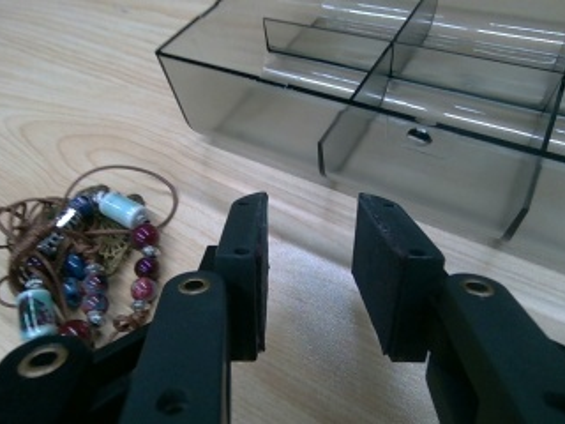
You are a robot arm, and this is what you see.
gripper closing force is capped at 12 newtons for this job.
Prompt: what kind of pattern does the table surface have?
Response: it has a light wood grain pattern with curving lines.

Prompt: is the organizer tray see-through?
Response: yes, it's see-through

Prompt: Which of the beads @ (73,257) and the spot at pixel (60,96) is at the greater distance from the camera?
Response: spot at pixel (60,96)

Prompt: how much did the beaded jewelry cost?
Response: can't tell from the photo

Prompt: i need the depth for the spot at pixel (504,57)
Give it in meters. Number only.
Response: 0.171

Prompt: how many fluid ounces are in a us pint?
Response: 16 fluid ounces

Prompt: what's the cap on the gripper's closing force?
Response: 12 newtons

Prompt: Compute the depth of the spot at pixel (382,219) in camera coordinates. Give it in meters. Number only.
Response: 0.085

